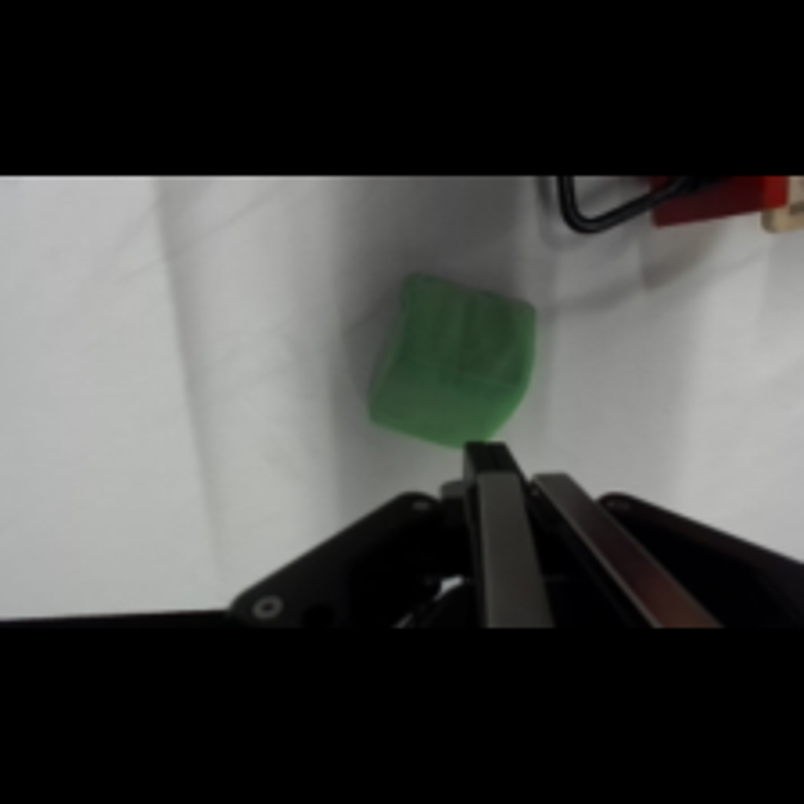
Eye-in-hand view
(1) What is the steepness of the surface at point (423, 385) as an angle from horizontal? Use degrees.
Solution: 14 degrees
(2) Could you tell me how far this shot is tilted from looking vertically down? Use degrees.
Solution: 15 degrees
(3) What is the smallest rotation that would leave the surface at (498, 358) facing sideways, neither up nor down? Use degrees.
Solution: 63 degrees
